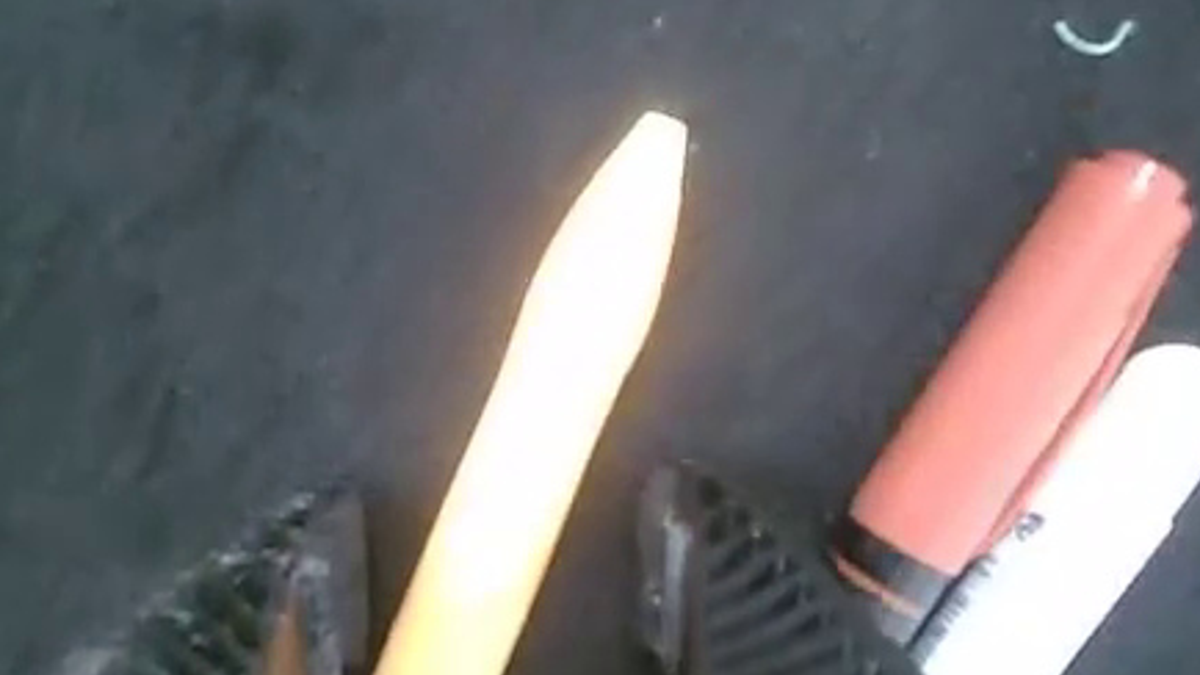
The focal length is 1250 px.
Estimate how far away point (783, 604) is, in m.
0.105
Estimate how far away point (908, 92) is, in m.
0.116
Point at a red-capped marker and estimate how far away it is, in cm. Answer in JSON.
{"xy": [1010, 385], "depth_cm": 11.7}
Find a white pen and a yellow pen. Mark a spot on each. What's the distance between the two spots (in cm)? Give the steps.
White pen: at (1093, 510), depth ≈ 12.1 cm
Yellow pen: at (554, 344), depth ≈ 11.2 cm
Gap across the image ≈ 5.5 cm
Depth gap = 12.1 - 11.2 = 0.9 cm
Straight-line distance = √(gap across the image² + depth gap²) = √(5.5² + 0.9²) = 5.6 cm
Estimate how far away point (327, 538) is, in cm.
11.4
